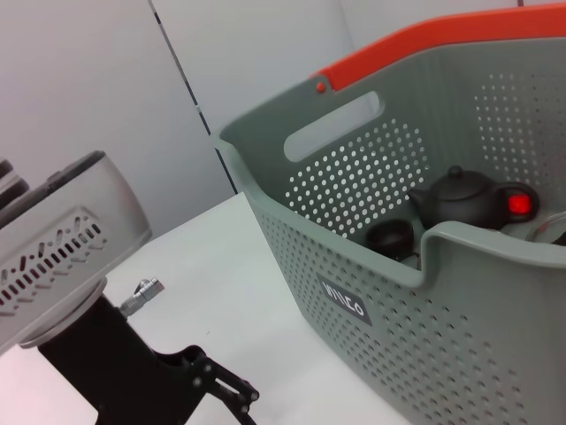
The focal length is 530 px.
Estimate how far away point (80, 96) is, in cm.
86.0
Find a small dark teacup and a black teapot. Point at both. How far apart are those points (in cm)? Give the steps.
Small dark teacup: at (389, 237), depth ~ 52.7 cm
Black teapot: at (455, 199), depth ~ 49.3 cm
Offset in the image plane ~ 6.5 cm
Depth offset = 52.7 - 49.3 = 3.4 cm
Straight-line distance = sqrt(offset in the image plane**2 + depth offset**2) = sqrt(6.5**2 + 3.4**2) = 7.3 cm
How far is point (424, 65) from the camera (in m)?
0.507
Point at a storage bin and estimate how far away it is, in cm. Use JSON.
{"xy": [371, 293], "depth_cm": 29.2}
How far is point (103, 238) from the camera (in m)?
0.266
